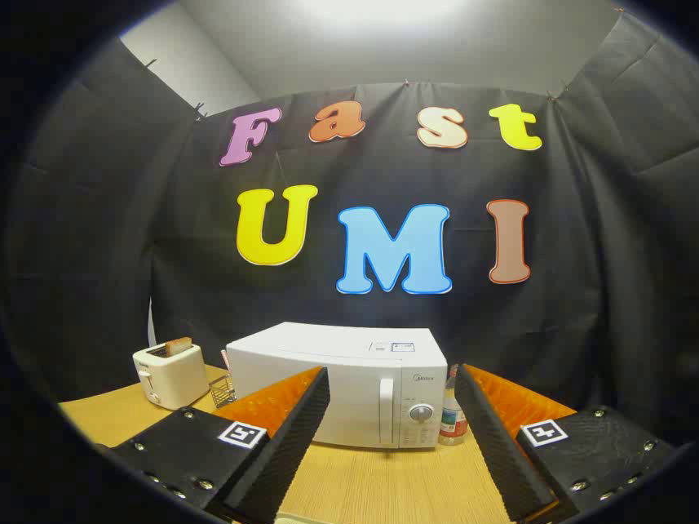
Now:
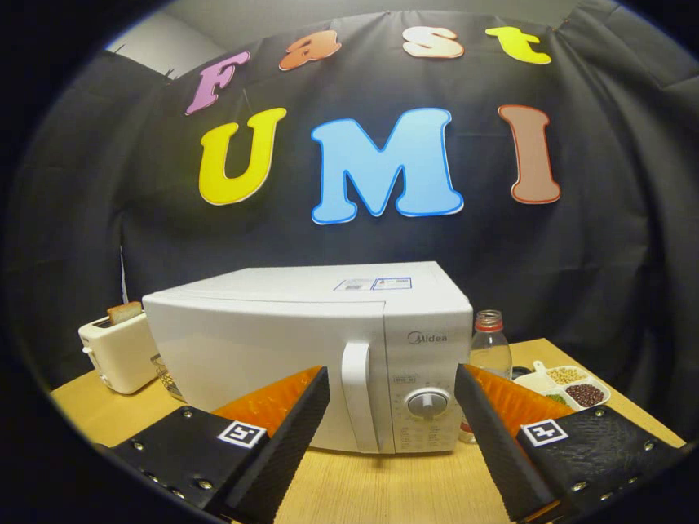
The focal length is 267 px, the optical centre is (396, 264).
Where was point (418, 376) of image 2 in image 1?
[416, 399]
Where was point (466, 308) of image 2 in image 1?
[445, 363]
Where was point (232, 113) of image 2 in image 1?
[267, 178]
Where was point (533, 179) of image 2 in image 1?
[508, 263]
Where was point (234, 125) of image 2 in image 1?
[270, 192]
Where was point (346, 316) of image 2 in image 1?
[377, 366]
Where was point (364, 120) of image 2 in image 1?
[381, 210]
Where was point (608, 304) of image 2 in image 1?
[564, 357]
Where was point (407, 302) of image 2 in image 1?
[414, 360]
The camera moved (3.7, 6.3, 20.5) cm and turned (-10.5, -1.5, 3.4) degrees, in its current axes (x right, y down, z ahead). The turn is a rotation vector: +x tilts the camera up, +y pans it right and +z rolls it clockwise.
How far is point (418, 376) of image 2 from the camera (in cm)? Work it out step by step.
Match in image 1: (416, 399)
Lens distortion: too large to triangulate
Depth: about 21.2 cm
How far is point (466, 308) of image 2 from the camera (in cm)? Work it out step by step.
Match in image 1: (445, 363)
Lens distortion: too large to triangulate
Depth: about 20.0 cm
